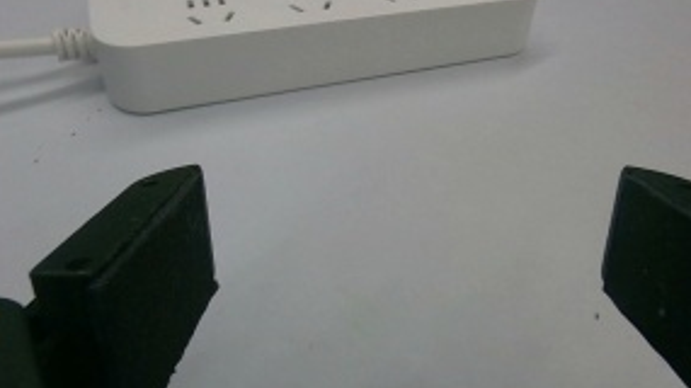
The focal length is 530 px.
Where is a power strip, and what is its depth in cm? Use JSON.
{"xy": [214, 32], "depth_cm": 20.7}
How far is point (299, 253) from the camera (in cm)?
17.7
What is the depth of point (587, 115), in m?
0.24
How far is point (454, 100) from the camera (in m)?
0.24
